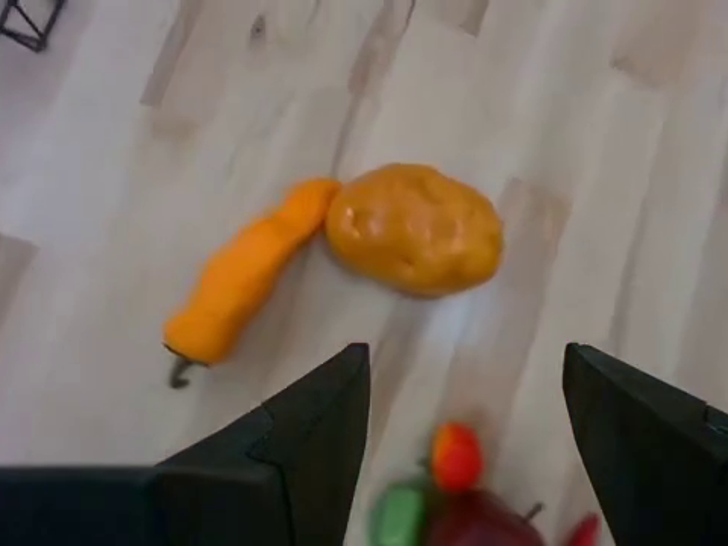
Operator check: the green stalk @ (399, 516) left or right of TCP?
left

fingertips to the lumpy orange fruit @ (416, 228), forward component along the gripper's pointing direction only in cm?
13.5cm

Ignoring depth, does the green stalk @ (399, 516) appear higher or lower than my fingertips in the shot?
lower

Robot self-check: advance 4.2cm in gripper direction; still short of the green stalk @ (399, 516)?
yes

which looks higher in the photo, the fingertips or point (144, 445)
the fingertips

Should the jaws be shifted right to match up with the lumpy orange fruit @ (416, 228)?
no

